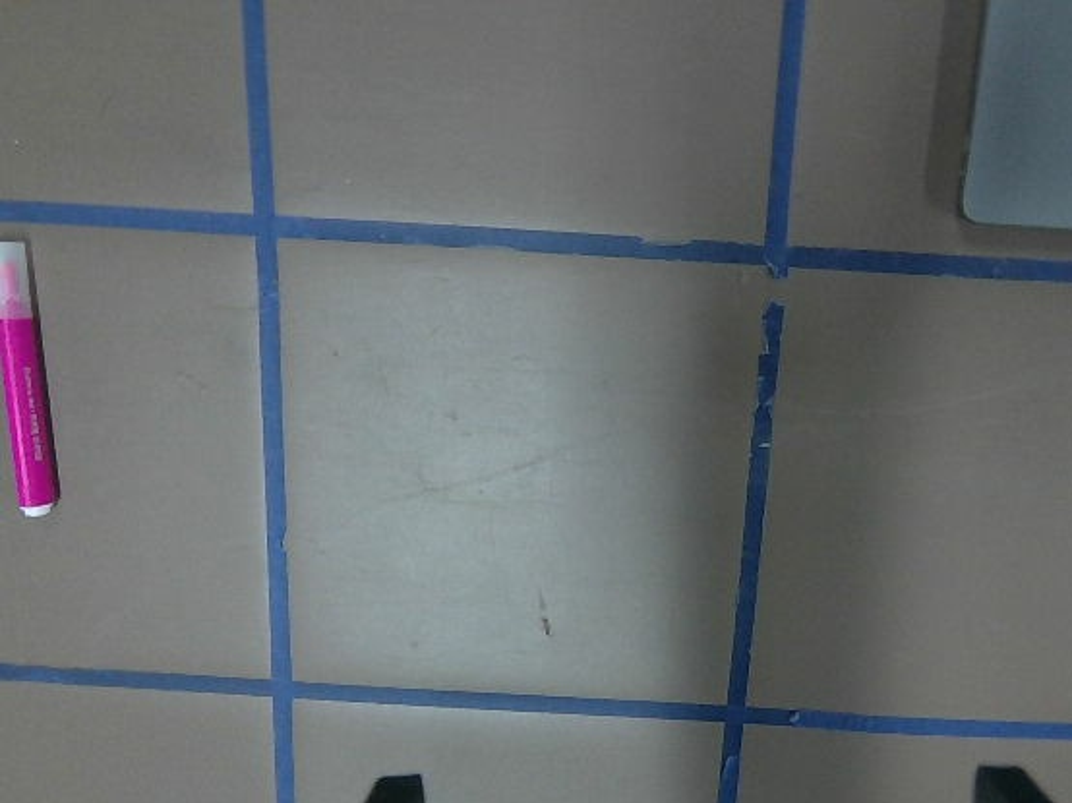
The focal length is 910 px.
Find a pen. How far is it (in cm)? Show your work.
Pixel: (28, 378)
Edges: (5, 240), (42, 516)
Apparent size = sqrt((42 - 5)**2 + (516 - 240)**2) = 278 px
Real size ~ 13.6 cm
Depth = focal length * real size / apparent size = 910 * 13.6 / 278 = 44.5 cm
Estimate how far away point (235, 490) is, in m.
0.46
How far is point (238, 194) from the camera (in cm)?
41.5
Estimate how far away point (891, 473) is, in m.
0.46
